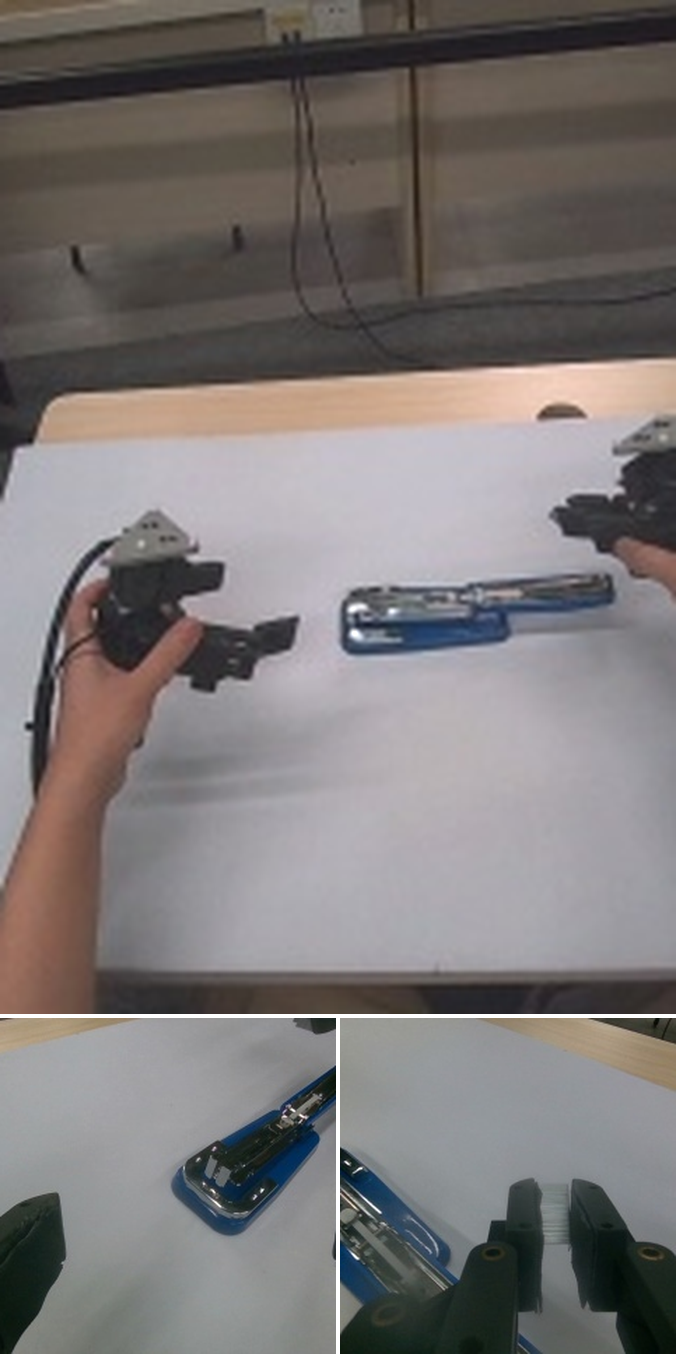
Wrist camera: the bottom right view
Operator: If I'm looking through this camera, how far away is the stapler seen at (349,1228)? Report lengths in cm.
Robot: 15.9
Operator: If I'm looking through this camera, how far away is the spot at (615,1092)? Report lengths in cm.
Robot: 24.1
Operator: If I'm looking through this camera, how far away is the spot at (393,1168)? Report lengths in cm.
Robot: 22.2
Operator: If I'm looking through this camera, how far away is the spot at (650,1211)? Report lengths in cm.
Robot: 17.5
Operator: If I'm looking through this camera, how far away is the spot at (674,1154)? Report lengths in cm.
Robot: 19.8
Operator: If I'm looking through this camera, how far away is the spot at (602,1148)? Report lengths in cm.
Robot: 20.8
